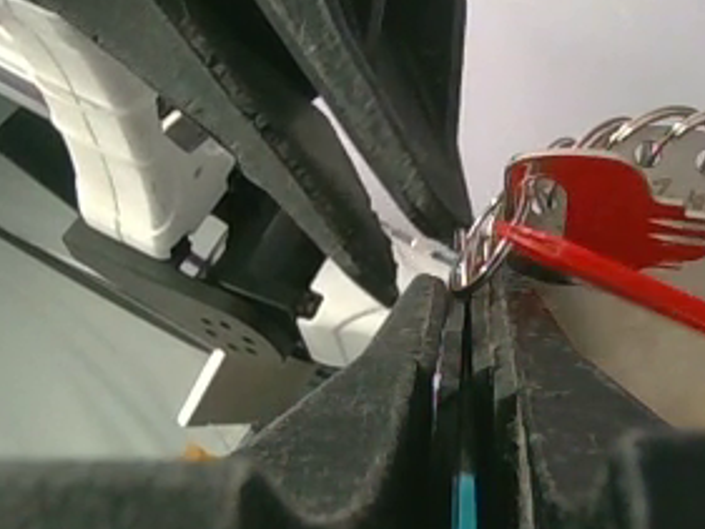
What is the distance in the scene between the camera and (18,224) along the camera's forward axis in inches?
132.17

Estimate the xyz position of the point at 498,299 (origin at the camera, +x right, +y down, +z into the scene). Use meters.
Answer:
(0.019, 0.005, 0.129)

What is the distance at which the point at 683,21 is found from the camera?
663 millimetres

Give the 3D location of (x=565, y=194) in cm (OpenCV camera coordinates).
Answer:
(3.1, -1.0, 14.1)

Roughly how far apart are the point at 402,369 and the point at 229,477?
0.206ft

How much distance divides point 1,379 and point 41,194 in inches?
29.64

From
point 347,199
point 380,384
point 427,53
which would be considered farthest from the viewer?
point 427,53

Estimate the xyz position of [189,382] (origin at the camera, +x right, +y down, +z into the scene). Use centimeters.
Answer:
(-47.8, 34.7, 311.0)

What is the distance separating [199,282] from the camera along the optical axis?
18.82 inches

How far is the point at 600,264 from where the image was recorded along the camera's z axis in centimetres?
12.9

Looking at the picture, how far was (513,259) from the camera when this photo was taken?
137 mm

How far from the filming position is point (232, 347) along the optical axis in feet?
1.684

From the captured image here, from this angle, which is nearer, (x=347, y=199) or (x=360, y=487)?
(x=360, y=487)

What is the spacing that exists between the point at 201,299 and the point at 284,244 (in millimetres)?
47

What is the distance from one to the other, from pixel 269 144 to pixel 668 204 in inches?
2.69

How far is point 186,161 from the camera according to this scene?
1.482ft

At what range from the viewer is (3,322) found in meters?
3.091

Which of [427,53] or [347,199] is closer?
[347,199]

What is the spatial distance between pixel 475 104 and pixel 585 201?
651 millimetres

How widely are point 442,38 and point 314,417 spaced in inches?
5.14

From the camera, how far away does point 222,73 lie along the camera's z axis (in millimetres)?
173

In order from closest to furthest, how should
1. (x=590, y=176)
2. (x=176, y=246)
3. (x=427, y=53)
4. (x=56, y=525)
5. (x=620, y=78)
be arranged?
(x=56, y=525) → (x=590, y=176) → (x=427, y=53) → (x=176, y=246) → (x=620, y=78)
